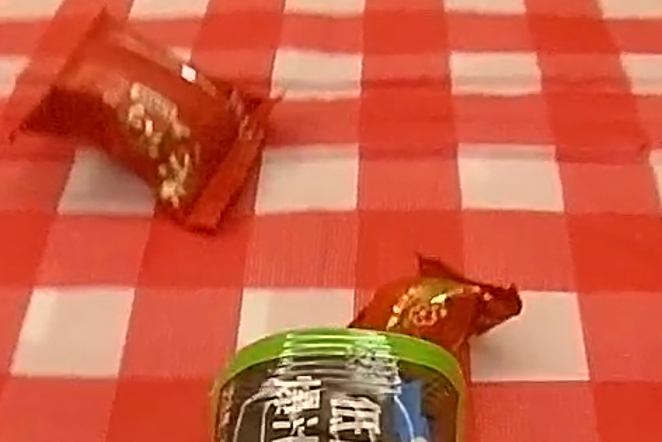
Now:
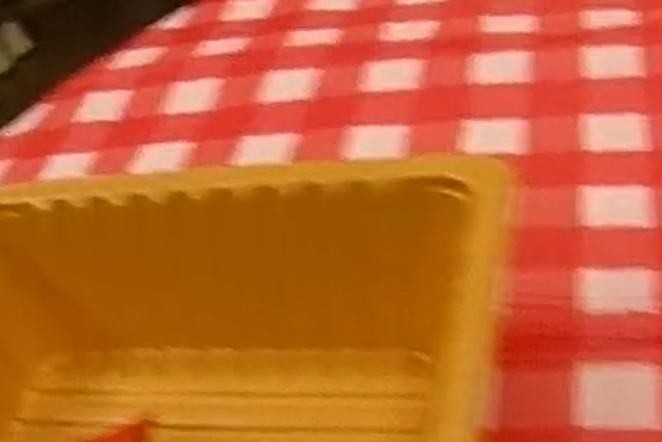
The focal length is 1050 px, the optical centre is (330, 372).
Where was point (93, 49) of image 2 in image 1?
out of view
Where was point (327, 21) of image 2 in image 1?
out of view
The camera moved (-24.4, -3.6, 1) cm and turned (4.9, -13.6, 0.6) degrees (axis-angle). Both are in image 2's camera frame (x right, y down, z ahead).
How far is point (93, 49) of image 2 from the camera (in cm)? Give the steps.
Same point in image 1: out of view, so can't triangulate
Depth ≈ 248.6 cm
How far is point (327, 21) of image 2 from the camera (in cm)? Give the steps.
Same point in image 1: out of view, so can't triangulate
Depth ≈ 57.5 cm
